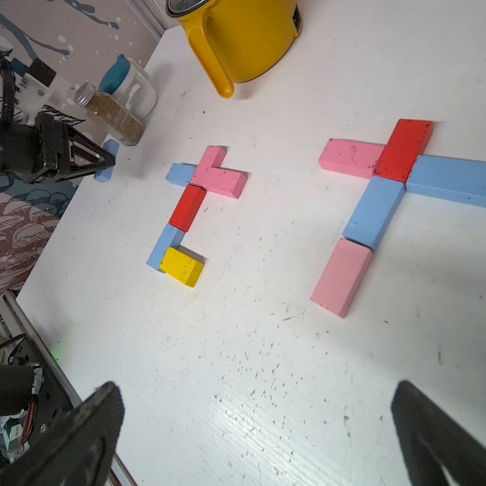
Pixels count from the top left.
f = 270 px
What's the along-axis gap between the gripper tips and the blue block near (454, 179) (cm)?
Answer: Around 15 cm forward.
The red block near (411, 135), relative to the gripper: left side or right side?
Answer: It's right for the red block near (411, 135).
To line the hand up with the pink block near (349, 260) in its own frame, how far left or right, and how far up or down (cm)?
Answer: To center the pink block near (349, 260) on the tool axis, the gripper moves 8 cm right and 3 cm down.
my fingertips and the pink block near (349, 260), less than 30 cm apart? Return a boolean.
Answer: True
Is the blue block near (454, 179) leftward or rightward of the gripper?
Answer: I'm going with right.
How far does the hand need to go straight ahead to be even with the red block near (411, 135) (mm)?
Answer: 202 mm forward.
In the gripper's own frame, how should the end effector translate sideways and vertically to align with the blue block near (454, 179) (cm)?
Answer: It's 16 cm right and 3 cm up in the gripper's frame.
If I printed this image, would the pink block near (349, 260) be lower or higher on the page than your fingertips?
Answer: The pink block near (349, 260) is higher in the image.
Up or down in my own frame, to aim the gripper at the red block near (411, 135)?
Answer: In the gripper's frame, pointing straight at the red block near (411, 135) requires the gripper to move up.
